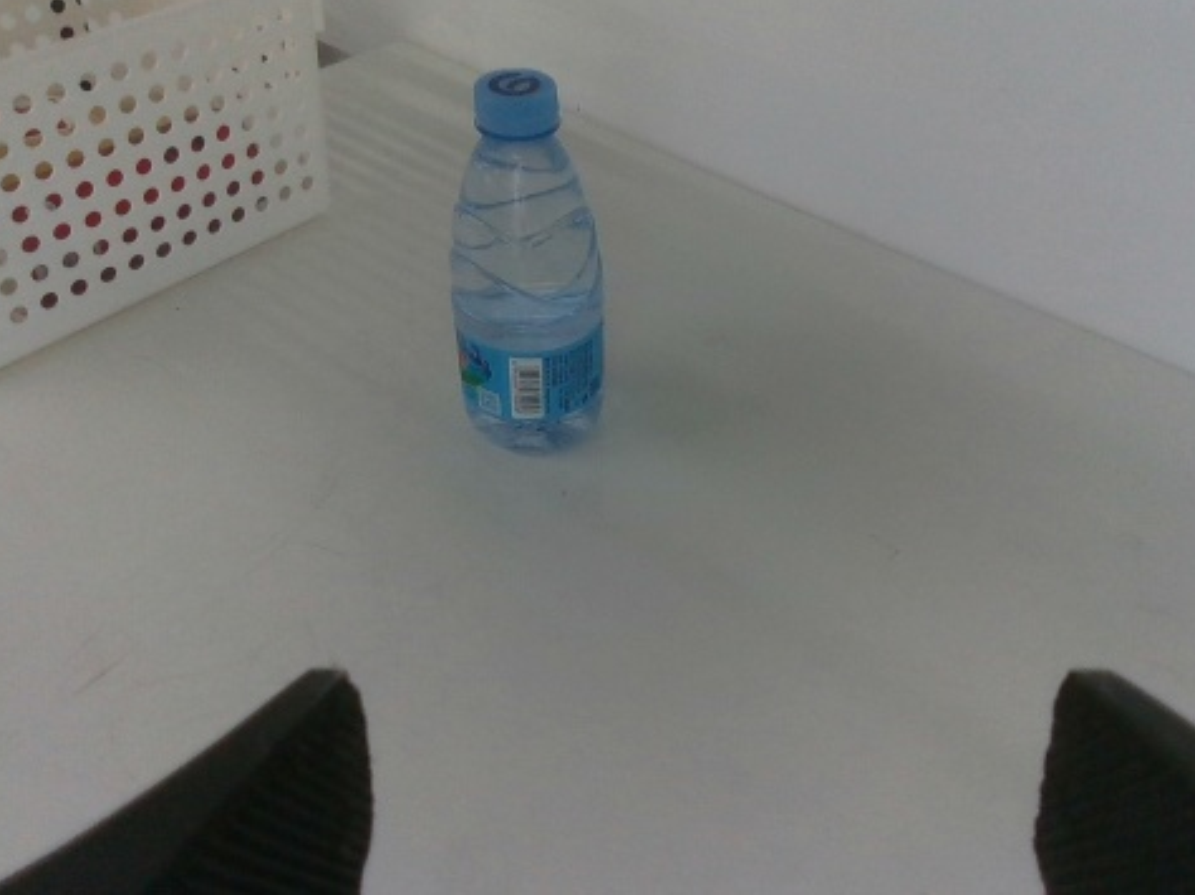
Q1. bottle visible?
A1. Yes

